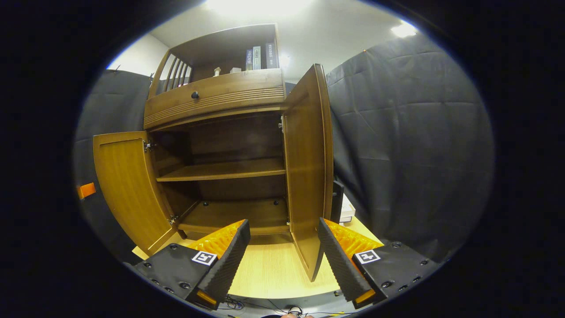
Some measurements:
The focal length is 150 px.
Q: Determine whether the spot at pixel (401,141) is positioned at a distance of less than 23 cm from the camera.
A: no
Q: Who's farther from the camera here, the spot at pixel (361,126) or the spot at pixel (310,114)?
A: the spot at pixel (361,126)
Q: Given 30 cm, is the spot at pixel (221,70) nearer the camera than that?
A: no
